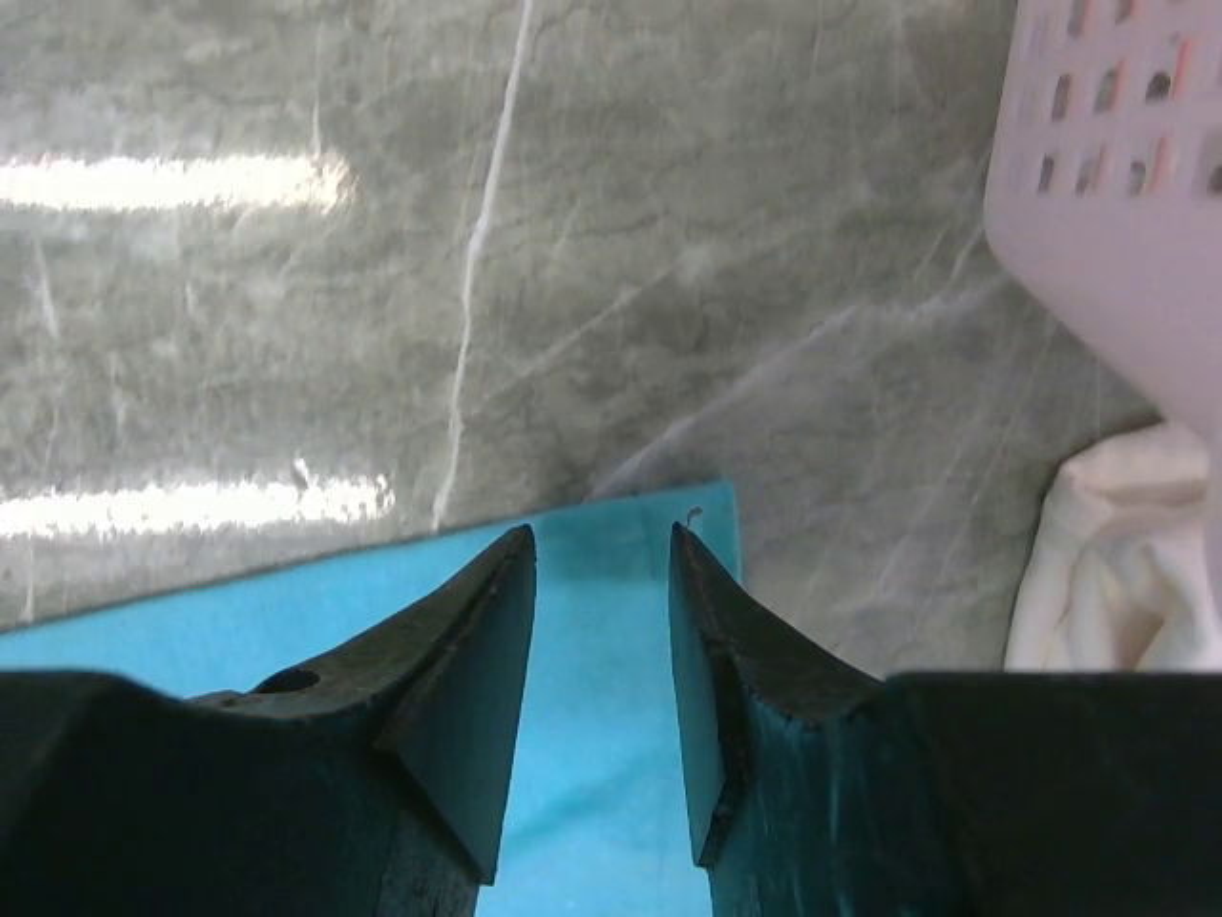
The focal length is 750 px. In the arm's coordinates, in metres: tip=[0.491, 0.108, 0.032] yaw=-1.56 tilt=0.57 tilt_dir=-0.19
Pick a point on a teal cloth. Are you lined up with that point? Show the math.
Teal cloth: pixel (596, 820)
Spot straight below the gripper: (594, 517)
Offset right in the image ≈ -0.001 m
Offset up in the image ≈ -0.085 m
Image right, in the arm's axes = (cos(yaw), sin(yaw)) = (cos(-1.56), sin(-1.56)) = (0.011, -1.000)
Image up, in the arm's axes = (-sin(yaw), cos(yaw)) = (1.000, 0.011)
Move = offset right × image right + offset up × image up = -0.001 × (0.011, -1.000) + (-0.085) × (1.000, 0.011) = (-0.085, 0.000) m
Target = tip + move = (0.491, 0.108) + (-0.085, 0.000) = (0.406, 0.108) m
Distance to move = √((-0.085)² + 0.000²) = 0.085 m
Lined up (within 0.02 m)? 0.085 ≥ 0.02, so no
